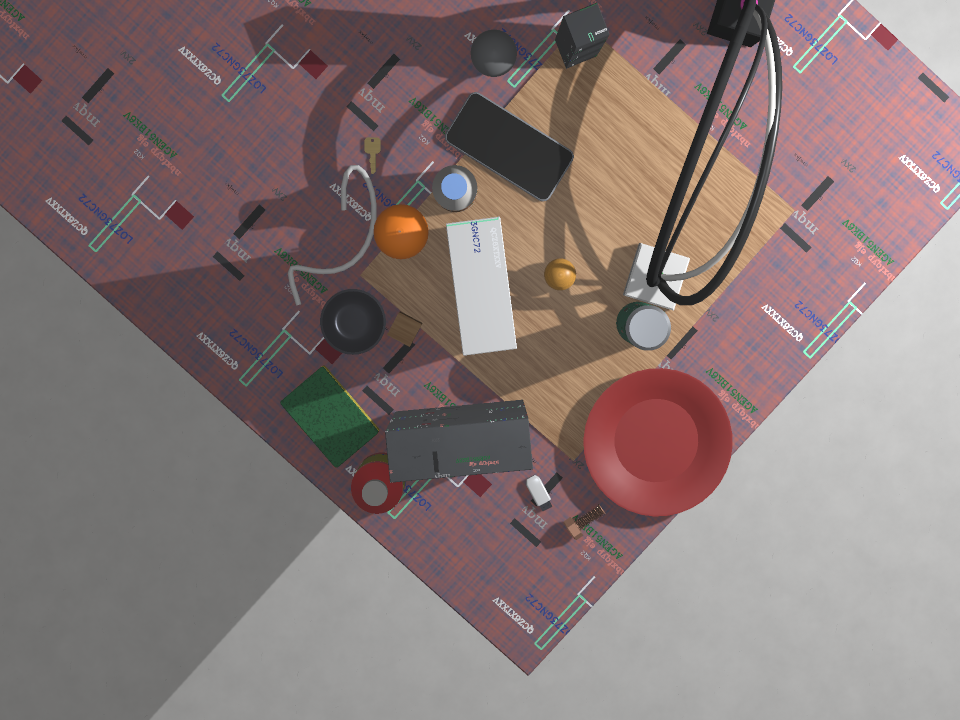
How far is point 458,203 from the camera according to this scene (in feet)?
6.016

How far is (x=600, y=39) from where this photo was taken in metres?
1.739

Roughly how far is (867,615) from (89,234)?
1649mm

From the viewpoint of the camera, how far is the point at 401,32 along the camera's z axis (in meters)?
1.925

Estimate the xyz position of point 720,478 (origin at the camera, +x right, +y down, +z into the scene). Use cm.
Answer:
(29.9, 14.7, 193.8)

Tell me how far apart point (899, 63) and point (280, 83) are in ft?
2.513

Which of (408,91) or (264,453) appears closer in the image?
(408,91)

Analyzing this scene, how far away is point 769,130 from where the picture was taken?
5.772 ft

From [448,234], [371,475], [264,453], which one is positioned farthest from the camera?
[264,453]

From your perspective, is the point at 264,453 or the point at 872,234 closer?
the point at 872,234

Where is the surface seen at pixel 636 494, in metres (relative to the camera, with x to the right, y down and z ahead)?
(0.196, 0.168, 1.950)

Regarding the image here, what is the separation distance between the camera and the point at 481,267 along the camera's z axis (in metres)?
1.730

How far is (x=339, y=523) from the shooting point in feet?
9.409

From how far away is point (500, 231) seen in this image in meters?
1.727

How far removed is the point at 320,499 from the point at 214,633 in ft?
1.046

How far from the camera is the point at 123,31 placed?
1.925 metres

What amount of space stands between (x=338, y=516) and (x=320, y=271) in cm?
101.2
